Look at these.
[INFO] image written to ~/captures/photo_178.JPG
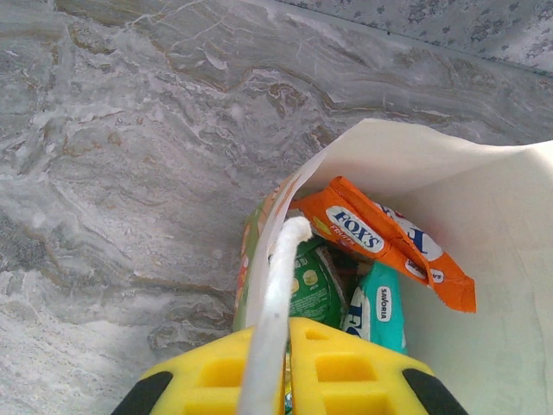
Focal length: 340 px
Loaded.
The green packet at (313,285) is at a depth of 250mm.
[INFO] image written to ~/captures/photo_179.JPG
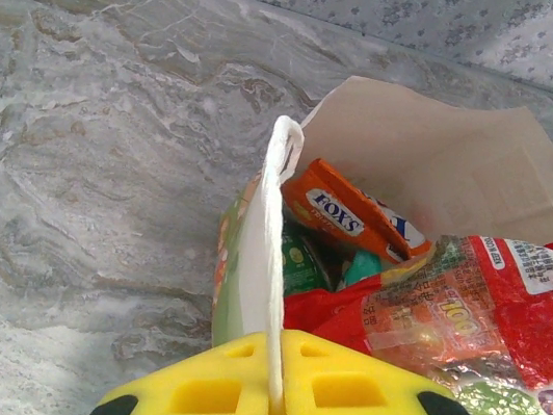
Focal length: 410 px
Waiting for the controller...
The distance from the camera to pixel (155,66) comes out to 451mm.
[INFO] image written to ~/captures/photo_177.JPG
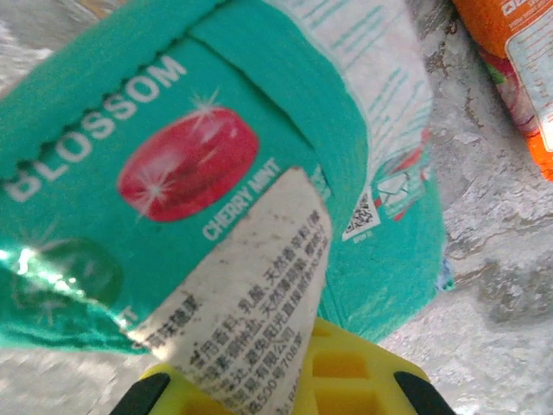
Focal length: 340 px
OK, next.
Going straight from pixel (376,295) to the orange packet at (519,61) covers 102mm.
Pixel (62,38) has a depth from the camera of 88mm.
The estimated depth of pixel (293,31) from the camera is 63mm.
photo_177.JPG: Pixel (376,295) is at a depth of 102mm.
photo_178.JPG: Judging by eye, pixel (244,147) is 404mm from the camera.
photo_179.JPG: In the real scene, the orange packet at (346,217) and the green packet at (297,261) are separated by 50mm, point to point.
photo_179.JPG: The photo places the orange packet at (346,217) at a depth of 259mm.
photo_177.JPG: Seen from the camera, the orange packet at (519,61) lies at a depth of 123mm.
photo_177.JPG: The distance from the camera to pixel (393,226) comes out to 102mm.
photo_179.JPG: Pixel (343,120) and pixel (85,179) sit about 272mm from each other.
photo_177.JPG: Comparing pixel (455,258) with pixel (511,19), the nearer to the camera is pixel (511,19).
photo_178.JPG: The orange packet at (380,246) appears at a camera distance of 216mm.
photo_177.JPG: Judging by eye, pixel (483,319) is 189mm from the camera.
